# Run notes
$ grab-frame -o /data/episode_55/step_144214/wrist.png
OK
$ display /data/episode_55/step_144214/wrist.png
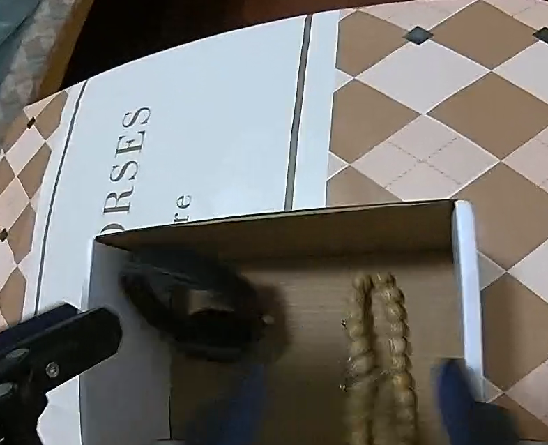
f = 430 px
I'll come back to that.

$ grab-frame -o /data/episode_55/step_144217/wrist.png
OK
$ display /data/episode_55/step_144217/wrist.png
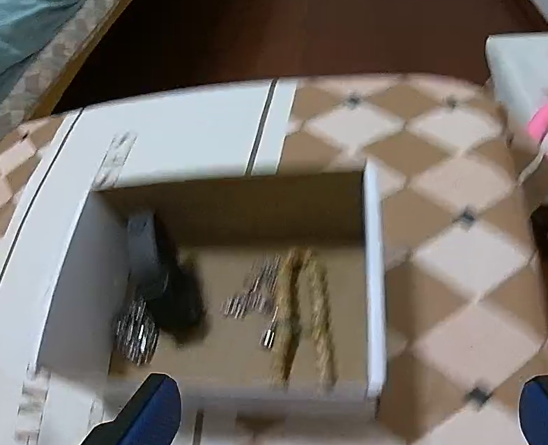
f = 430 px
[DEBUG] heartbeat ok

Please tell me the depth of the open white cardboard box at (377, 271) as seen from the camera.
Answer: 0.182 meters
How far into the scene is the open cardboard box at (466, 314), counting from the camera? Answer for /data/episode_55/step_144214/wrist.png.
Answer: 0.128 meters
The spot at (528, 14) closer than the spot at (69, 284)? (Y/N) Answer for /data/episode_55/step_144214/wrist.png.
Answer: Y
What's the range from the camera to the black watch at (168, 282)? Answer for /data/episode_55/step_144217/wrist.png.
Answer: 0.237 meters
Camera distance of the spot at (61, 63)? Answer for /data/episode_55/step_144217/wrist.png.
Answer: 0.643 meters
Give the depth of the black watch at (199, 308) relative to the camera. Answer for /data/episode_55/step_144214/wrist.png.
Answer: 0.249 meters
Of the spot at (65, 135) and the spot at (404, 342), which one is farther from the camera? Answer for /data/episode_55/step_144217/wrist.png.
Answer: the spot at (65, 135)
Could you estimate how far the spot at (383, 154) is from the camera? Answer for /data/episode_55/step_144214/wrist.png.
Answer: 0.231 meters
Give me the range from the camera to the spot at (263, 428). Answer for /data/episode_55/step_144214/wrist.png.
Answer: 0.216 meters
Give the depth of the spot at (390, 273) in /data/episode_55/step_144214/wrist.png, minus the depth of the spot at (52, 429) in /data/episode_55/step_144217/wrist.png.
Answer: -0.036 meters
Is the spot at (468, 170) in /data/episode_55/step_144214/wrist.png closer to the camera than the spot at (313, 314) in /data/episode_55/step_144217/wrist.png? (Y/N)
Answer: Y
